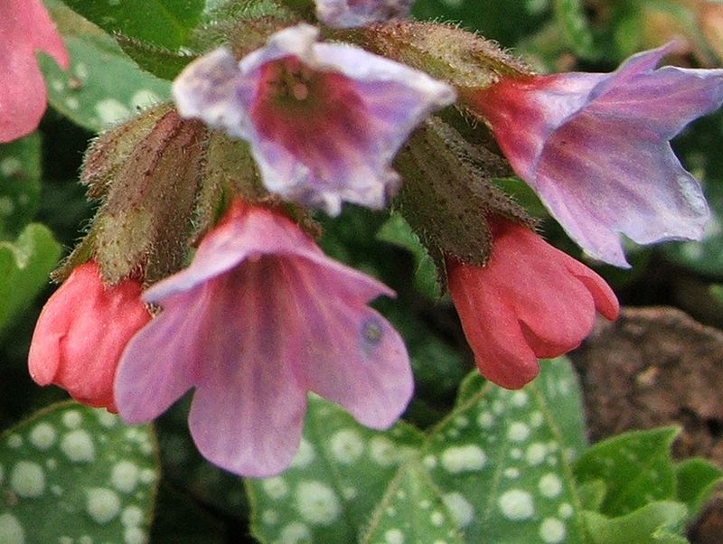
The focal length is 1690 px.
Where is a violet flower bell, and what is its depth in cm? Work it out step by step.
Position in the image: (262, 344)
Edges: (121, 361), (395, 331)
Span in the image = sqrt((395 - 121)^2 + (361 - 331)^2) = 276 px
Real span: about 1.2 cm
Distance from the camera = focal length * real span / span in the image = 1690 * 1.2 / 276 = 7.3 cm
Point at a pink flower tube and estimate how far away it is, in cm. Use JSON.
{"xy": [524, 304], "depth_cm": 7.5}
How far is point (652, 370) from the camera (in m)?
0.11
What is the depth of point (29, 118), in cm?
8.0
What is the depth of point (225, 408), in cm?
7.3
